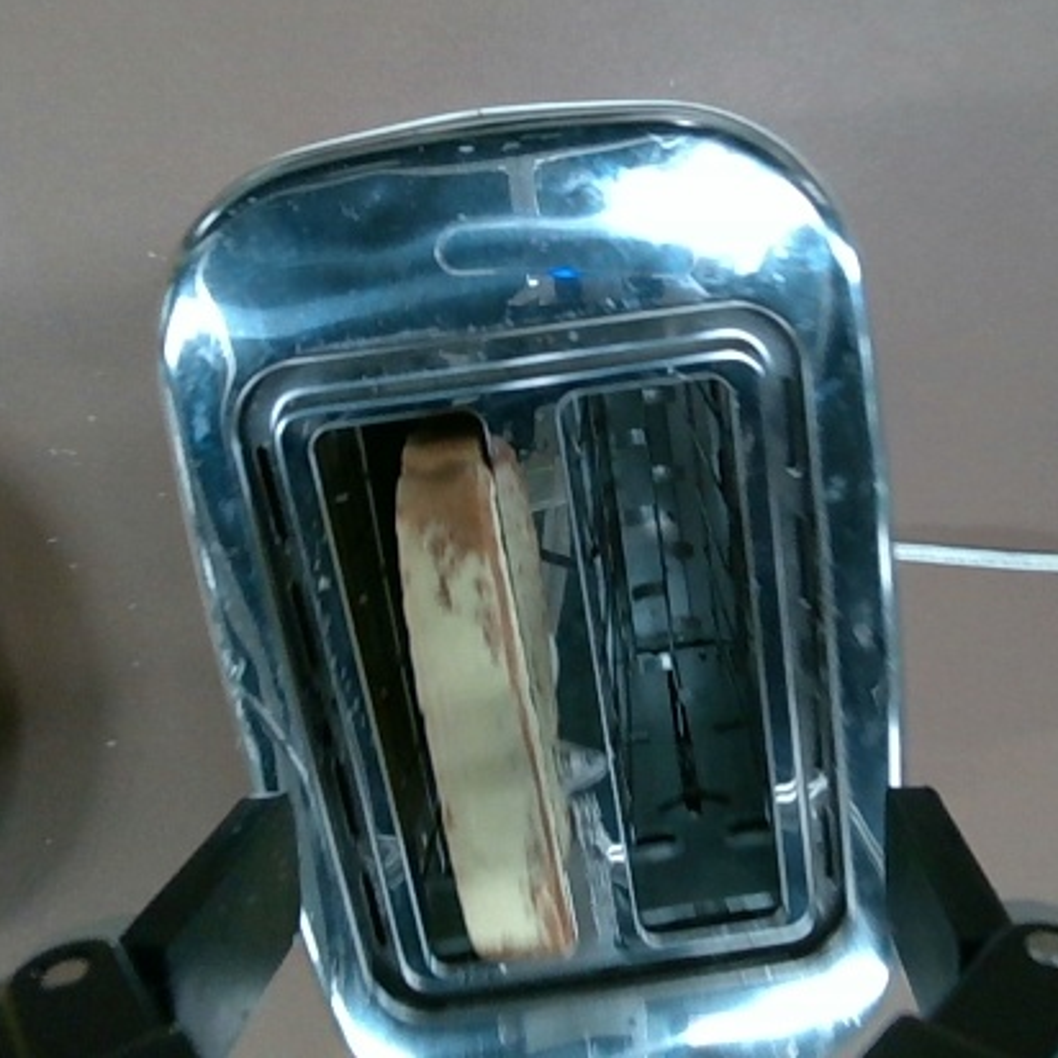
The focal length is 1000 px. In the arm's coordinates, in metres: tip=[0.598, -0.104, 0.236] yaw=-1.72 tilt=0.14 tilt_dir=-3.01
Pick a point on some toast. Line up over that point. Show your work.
Toast: at (489, 697)
Spot straight below the gripper: (596, 643)
Error right in the image ≈ -0.021 m
Error up in the image ≈ 0.003 m
Image right, in the arm's axes = (cos(yaw), sin(yaw)) = (cos(-1.72), sin(-1.72)) = (-0.149, -0.989)
Image up, in the arm's axes = (-sin(yaw), cos(yaw)) = (0.989, -0.149)
Move = error right × image right + error up × image up = -0.021 × (-0.149, -0.989) + 0.003 × (0.989, -0.149) = (0.006, 0.020) m
Target = tip + move = (0.598, -0.104) + (0.006, 0.020) = (0.604, -0.084) m
Length of the move = √(0.006² + 0.020²) = 0.021 m
Already lined up (within 0.02 m)? 0.021 ≥ 0.02, so no
